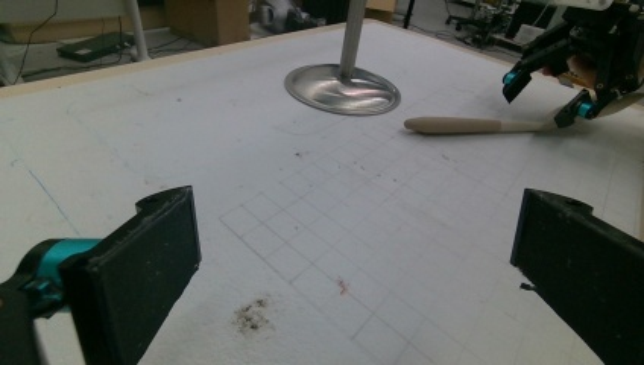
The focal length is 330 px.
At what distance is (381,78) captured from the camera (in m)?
0.45

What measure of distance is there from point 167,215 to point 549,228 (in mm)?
95

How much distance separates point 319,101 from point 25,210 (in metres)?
0.28

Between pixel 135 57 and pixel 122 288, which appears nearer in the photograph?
pixel 122 288

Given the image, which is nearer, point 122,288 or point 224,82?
point 122,288

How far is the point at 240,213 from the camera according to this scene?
0.24 metres

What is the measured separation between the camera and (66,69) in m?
1.58

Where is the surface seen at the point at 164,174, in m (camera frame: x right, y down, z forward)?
(-0.124, -0.007, 0.260)

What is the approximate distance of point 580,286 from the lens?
0.07 meters

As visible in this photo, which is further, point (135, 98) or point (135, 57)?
point (135, 57)

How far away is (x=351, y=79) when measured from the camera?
0.42 meters

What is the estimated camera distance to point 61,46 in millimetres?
1707

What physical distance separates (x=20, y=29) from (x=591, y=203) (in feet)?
7.56

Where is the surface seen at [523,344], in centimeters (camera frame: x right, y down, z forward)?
(11.4, 9.2, 18.6)

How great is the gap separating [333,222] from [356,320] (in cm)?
7.5

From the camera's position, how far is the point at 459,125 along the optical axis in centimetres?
36.0

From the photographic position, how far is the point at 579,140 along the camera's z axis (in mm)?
399
